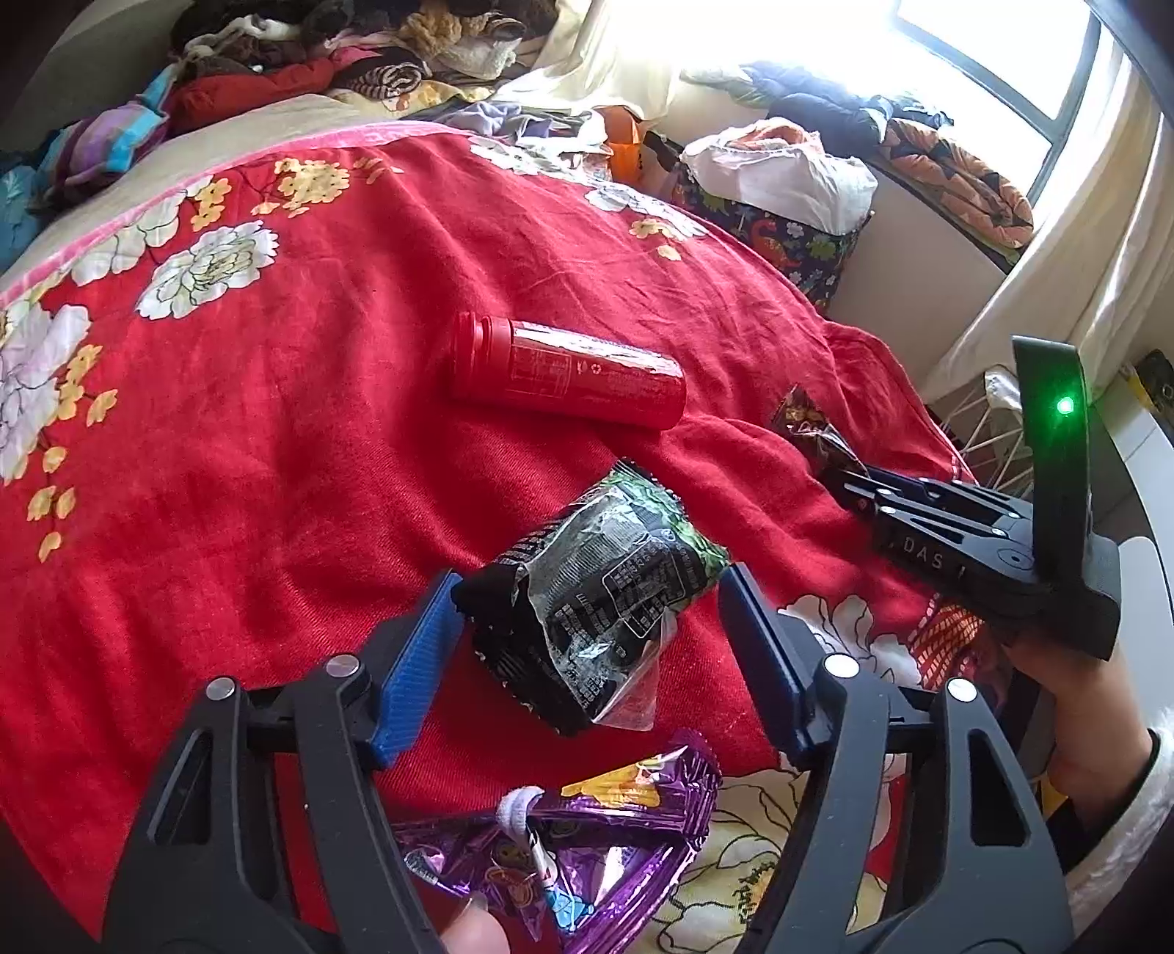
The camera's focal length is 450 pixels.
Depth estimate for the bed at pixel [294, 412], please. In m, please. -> 0.140
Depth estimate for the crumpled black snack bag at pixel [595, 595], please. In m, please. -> 0.105
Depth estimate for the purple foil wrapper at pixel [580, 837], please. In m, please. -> 0.069
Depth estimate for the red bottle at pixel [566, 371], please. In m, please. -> 0.156
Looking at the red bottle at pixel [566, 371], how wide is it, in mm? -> 32
